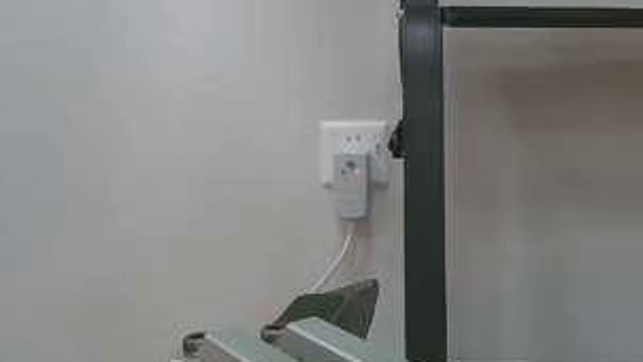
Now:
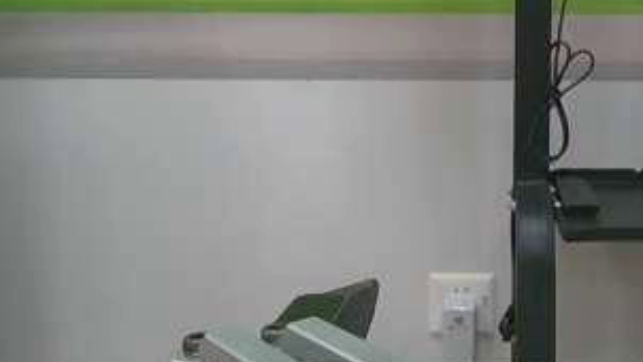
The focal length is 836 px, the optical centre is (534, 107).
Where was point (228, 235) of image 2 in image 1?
[105, 84]
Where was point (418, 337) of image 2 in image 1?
[310, 189]
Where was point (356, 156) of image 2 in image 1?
out of view
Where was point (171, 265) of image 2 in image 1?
[42, 117]
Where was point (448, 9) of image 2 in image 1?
out of view
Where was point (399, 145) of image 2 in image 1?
out of view
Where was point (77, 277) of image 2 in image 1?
out of view
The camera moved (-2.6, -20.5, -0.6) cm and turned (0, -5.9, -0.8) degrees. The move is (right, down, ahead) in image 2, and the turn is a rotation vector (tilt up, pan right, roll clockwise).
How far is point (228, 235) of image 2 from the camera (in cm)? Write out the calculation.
In image 1: (105, 84)
Lens distortion: small
With the camera's turn undone = (105, 84) rotated by (0, 5.9, 0.8) degrees = (209, 80)
Disparity in y = 80 - 235 = -155 px
Pixels from centre = 80 - 107 = -27 px
Depth = (focal length * move down - pixels from centre * move ahead) / disparity = (836 * (-20.5) - (-27) * (-0.6)) / (-155) = (-17138 - 16.2) / (-155) = -17154.2 / (-155) = 110.7 cm
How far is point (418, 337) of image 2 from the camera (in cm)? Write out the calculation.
In image 1: (310, 189)
Lens distortion: small
With the camera's turn undone = (310, 189) rotated by (0, 5.9, 0.8) degrees = (399, 185)
Disparity in y = 185 - 337 = -152 px
Pixels from centre = 185 - 107 = 78 px
Depth = (focal length * move down - pixels from centre * move ahead) / disparity = (836 * (-20.5) - 78 * (-0.6)) / (-152) = (-17138 - (-46.8)) / (-152) = -17091.2 / (-152) = 112.4 cm
